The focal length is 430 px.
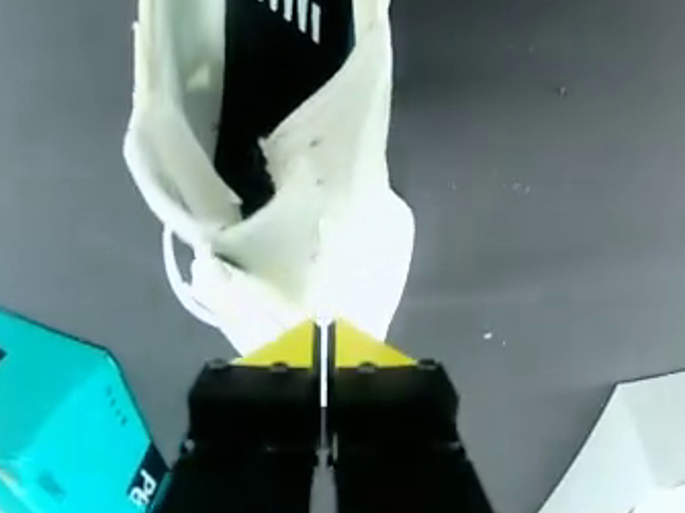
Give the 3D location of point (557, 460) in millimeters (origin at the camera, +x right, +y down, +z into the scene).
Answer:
(187, 190, 318)

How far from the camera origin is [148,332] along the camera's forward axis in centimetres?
30.5

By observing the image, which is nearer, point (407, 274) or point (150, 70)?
point (150, 70)

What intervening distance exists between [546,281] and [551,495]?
273mm

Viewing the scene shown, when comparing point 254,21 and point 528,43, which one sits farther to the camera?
point 528,43

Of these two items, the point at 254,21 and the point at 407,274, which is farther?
the point at 407,274

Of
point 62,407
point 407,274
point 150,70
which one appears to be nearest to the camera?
point 150,70

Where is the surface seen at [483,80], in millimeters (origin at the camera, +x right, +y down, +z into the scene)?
(69, -81, 185)

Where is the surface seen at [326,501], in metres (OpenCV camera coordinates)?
(-0.012, 0.252, 0.386)

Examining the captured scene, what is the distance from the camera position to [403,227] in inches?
8.91

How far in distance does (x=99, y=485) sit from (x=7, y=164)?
0.282m

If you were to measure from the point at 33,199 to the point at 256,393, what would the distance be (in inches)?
11.58

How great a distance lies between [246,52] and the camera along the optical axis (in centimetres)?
15.5

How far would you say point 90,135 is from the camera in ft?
0.761

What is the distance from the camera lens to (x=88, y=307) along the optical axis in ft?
1.011

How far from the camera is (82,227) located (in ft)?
0.882

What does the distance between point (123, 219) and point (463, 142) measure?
21.4 centimetres

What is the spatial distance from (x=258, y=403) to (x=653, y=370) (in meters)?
0.318

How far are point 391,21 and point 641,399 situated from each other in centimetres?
30.5

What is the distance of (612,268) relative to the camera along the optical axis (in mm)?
224

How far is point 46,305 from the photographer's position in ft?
1.061

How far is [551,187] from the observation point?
20.6 cm

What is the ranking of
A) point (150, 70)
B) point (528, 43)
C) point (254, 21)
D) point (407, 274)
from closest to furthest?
point (150, 70), point (254, 21), point (528, 43), point (407, 274)
